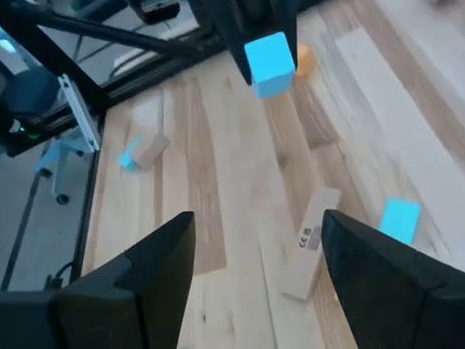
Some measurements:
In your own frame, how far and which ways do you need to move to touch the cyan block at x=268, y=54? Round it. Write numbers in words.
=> right by one inch, up by two inches and forward by six inches
